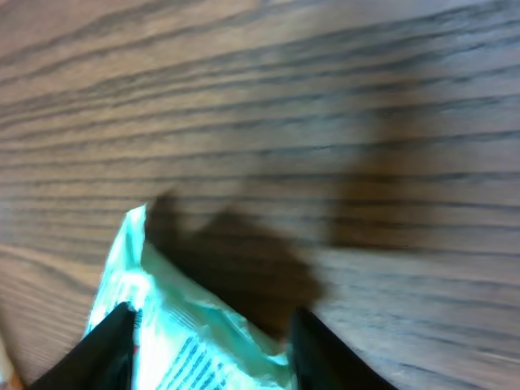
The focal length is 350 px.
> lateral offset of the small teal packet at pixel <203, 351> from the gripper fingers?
Left by 0.5cm
